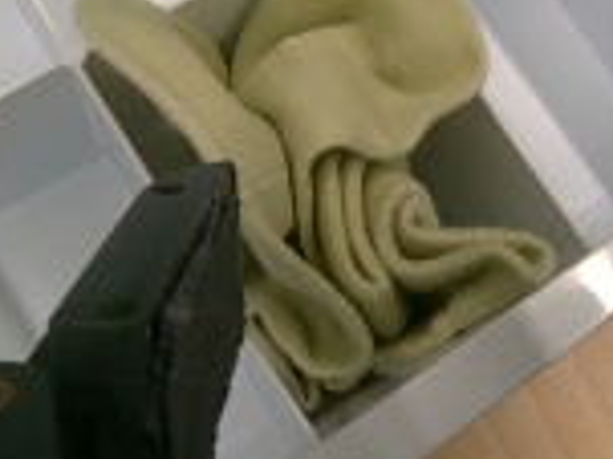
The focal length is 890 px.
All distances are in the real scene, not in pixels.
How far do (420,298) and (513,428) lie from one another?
0.079 metres

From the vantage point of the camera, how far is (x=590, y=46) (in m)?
0.219

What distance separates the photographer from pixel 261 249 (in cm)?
12.9

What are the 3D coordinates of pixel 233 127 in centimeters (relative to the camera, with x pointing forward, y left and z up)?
(12.9, 1.0, 1.5)

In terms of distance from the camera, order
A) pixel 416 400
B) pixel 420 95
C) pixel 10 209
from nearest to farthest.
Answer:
pixel 416 400
pixel 420 95
pixel 10 209

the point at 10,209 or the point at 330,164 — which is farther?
the point at 10,209

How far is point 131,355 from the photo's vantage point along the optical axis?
6.7cm

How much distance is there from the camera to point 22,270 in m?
0.196

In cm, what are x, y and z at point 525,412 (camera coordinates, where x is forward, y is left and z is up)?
(20.2, -5.0, -4.2)

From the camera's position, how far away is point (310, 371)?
0.138m

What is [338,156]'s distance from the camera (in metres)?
0.137

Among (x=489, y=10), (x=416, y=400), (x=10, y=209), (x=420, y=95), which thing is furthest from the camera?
(x=489, y=10)

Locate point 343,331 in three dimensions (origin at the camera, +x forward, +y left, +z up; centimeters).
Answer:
(13.3, -0.6, -1.5)

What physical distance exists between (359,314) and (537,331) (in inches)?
1.04

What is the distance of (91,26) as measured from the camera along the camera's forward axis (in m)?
0.127

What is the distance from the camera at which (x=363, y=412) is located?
4.74 inches

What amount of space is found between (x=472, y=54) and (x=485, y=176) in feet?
0.086

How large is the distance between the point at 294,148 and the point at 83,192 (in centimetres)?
7.8

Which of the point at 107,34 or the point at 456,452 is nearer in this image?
the point at 107,34

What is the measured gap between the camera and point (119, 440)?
0.227 ft

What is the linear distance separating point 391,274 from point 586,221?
9.4cm

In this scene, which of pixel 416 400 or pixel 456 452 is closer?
pixel 416 400
